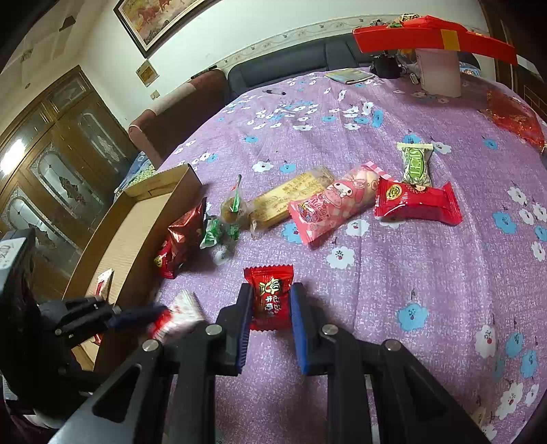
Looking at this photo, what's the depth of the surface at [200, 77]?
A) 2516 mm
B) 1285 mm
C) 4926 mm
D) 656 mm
B)
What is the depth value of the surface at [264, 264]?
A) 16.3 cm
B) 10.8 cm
A)
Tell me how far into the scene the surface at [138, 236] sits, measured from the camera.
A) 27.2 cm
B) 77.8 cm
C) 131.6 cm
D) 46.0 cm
A)
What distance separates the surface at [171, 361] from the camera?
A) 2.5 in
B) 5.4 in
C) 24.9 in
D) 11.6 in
A)
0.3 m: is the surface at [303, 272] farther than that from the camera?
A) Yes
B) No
B)
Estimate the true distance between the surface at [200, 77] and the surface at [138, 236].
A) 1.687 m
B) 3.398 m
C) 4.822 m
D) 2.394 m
A)
